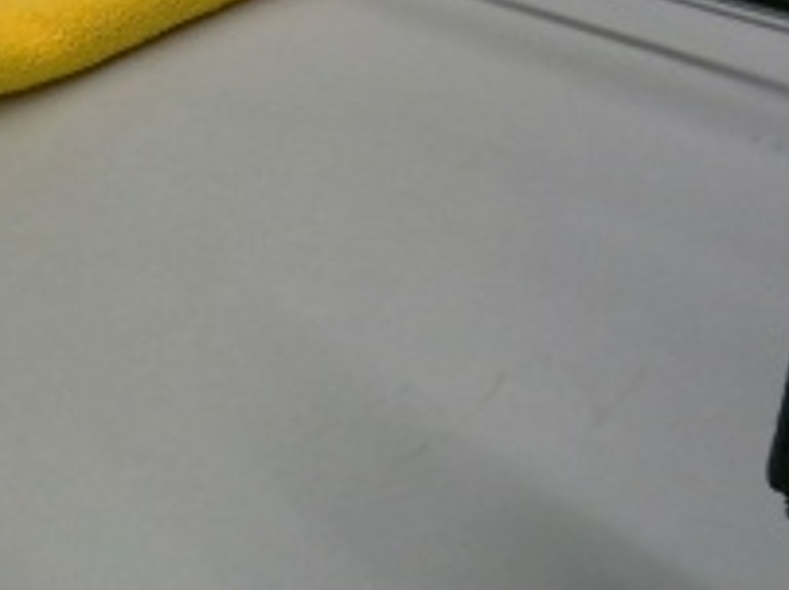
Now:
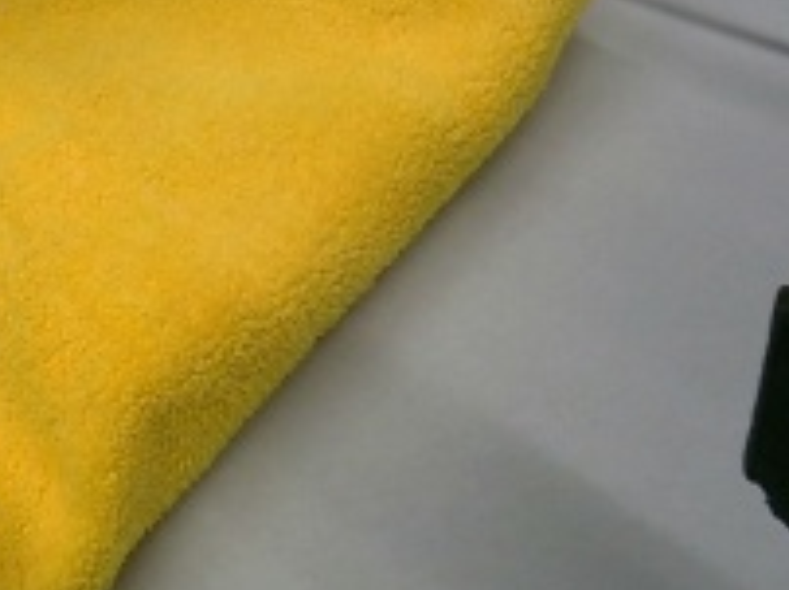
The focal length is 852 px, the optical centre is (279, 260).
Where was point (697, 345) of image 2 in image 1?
[411, 227]
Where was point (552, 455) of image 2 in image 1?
[286, 312]
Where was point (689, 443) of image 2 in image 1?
[391, 297]
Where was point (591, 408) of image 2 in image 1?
[322, 277]
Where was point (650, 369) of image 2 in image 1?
[372, 246]
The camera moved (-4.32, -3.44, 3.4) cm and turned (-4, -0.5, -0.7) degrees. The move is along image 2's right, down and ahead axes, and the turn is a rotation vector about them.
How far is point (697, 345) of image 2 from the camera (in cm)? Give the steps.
Match in image 1: (411, 227)
Lens distortion: small
With the camera's turn undone = (411, 227) rotated by (4, 0.5, 0.7) degrees = (420, 169)
Shift in x = 420 - 697 = -277 px
Pixels from centre = 420 - 279 = 141 px
Depth = (focal length * move right - pixels from centre * move ahead) / shift = (852 * (-4.32) - 141 * 3.4) / (-277) = (-3680.64 - 479.4) / (-277) = -4160.04 / (-277) = 15.0 cm
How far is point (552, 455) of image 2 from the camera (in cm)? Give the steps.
Match in image 1: (286, 312)
Lens distortion: small
With the camera's turn undone = (286, 312) rotated by (4, 0.5, 0.7) degrees = (293, 253)
Shift in x = 293 - 552 = -259 px
Pixels from centre = 293 - 279 = 14 px
Depth = (focal length * move right - pixels from centre * move ahead) / shift = (852 * (-4.32) - 14 * 3.4) / (-259) = (-3680.64 - 47.6) / (-259) = -3728.24 / (-259) = 14.4 cm
